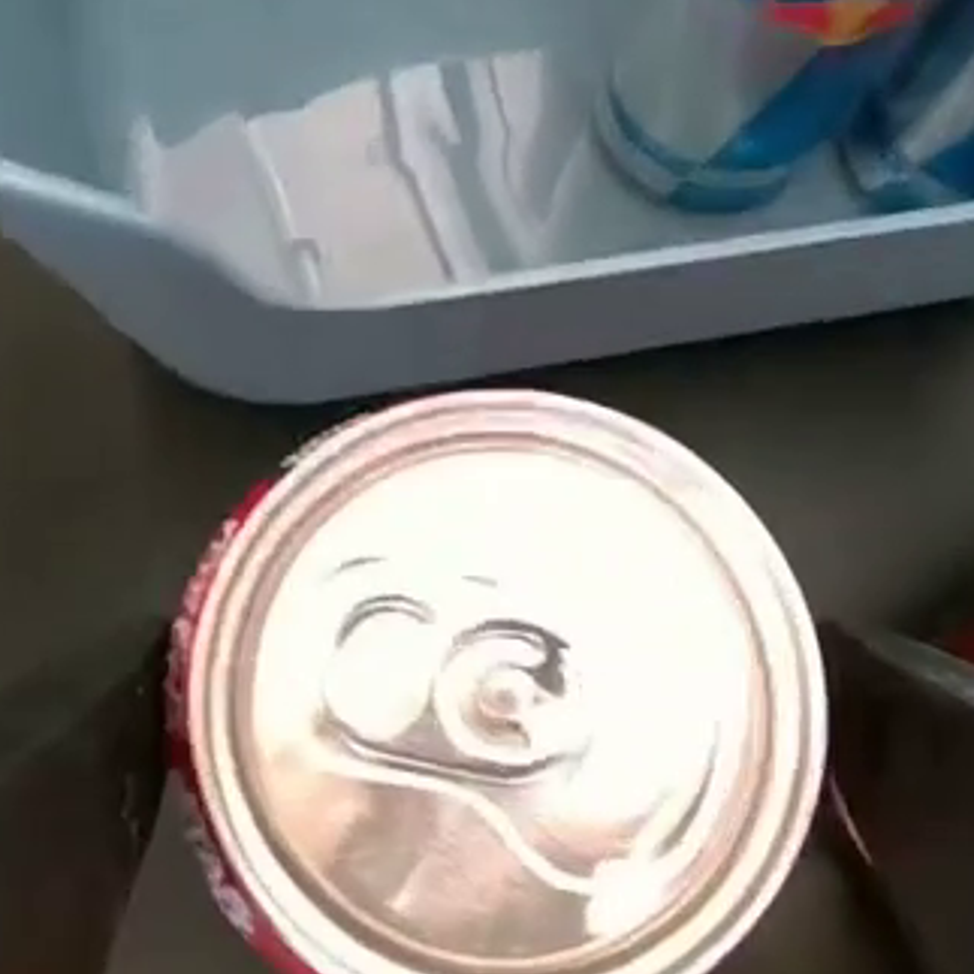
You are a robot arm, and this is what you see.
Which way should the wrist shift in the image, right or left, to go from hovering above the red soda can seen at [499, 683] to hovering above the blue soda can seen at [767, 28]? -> right
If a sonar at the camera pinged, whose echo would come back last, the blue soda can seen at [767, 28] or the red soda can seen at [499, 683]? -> the blue soda can
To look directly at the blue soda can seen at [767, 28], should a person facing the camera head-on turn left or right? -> left
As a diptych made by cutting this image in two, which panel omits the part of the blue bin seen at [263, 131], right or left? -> right
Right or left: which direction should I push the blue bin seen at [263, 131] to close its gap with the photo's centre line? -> right
